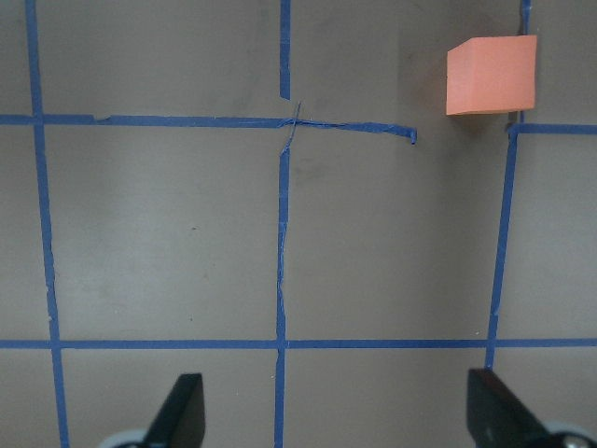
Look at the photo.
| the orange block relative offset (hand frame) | 15.1 cm right, 17.0 cm up, 23.7 cm forward |
